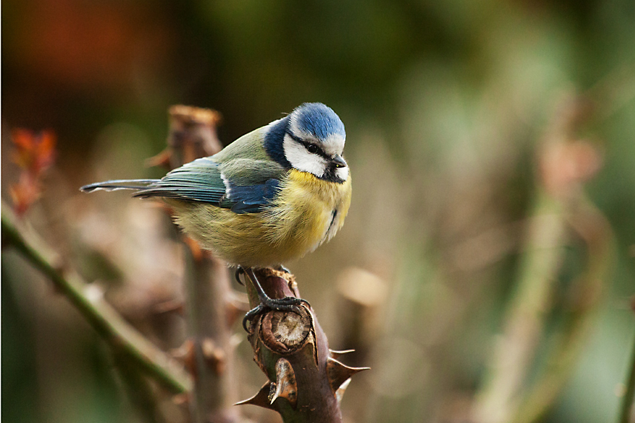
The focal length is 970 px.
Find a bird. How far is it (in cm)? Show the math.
Pixel: (260, 195)
Edges: (80, 189), (349, 169)
Size in pixels = √((349 − 80)² + (189 − 169)²) = 270 px
Actual size ≈ 10.0 cm
Distance from the camera = focal length × actual size / size in pixels = 970 × 10.0 / 270 = 35.9 cm
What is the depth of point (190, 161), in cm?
34.7
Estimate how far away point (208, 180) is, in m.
0.363
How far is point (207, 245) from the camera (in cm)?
35.3
